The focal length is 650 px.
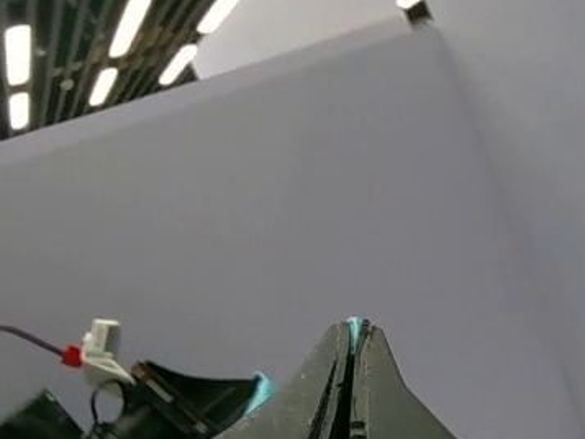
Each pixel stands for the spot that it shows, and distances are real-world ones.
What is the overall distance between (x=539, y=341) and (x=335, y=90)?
1.915ft

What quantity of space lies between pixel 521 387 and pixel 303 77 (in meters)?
0.659

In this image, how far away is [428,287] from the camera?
1.041 meters

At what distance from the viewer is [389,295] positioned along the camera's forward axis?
1.014m

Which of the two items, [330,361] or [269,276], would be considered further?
[269,276]

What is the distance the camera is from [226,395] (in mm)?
628

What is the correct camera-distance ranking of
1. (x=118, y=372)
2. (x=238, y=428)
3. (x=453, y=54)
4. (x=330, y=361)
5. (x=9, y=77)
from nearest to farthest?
(x=238, y=428) → (x=330, y=361) → (x=118, y=372) → (x=453, y=54) → (x=9, y=77)

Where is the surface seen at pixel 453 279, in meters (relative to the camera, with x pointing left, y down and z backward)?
(-0.271, 0.101, -1.061)

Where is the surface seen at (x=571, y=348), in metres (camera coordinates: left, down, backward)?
(-0.498, 0.230, -1.088)

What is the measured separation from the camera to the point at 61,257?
84.9 centimetres

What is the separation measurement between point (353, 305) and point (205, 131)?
1.106ft

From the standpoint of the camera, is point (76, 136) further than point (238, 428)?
Yes

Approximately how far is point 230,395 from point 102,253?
32.6 cm

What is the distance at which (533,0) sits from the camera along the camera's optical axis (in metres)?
0.869

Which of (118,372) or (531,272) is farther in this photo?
(531,272)

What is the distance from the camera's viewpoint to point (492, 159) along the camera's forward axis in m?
1.077

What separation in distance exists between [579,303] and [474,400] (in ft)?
0.801

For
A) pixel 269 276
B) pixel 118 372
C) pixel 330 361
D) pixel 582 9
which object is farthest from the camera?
pixel 269 276

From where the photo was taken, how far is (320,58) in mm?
1002

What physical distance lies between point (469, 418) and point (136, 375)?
0.702m

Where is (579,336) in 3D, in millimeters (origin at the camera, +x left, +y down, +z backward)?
(-499, 204, -1058)

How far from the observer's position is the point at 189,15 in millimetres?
4121

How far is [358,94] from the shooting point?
1.022 meters
